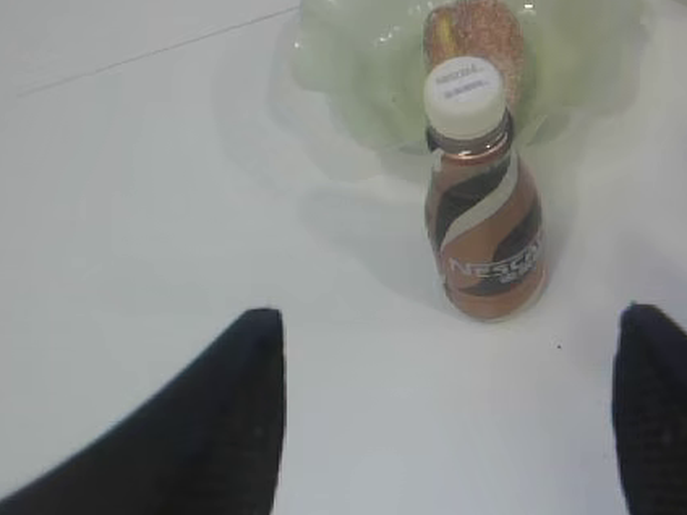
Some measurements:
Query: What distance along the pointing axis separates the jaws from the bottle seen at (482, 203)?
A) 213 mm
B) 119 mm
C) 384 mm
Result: A)
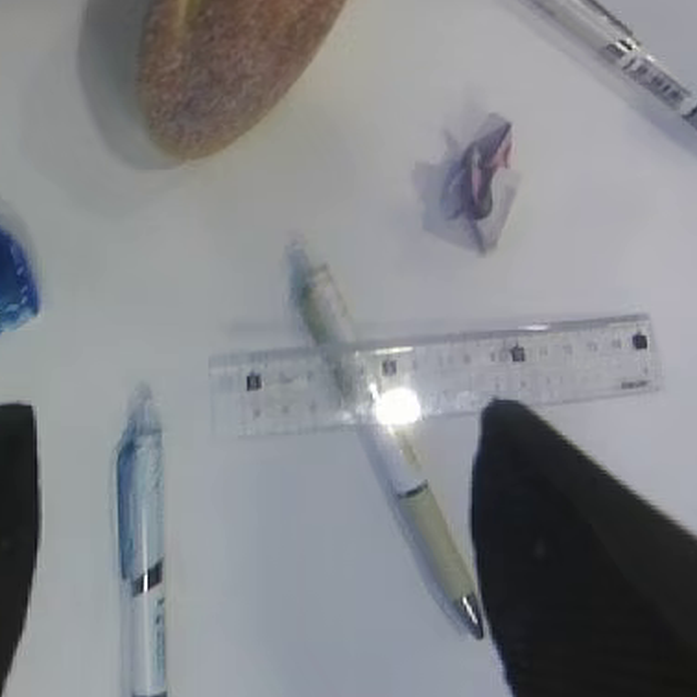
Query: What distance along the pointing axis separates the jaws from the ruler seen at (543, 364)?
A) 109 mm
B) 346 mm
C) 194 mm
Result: C)
